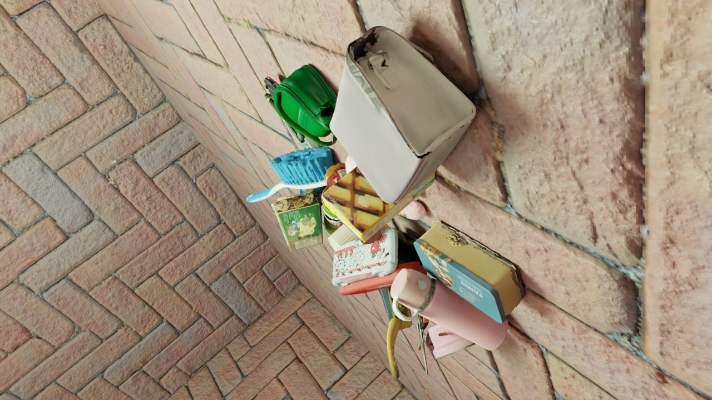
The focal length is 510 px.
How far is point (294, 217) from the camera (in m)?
1.13
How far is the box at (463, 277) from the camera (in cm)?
76.9
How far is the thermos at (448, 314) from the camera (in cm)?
84.4
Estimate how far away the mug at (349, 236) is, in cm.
109.9
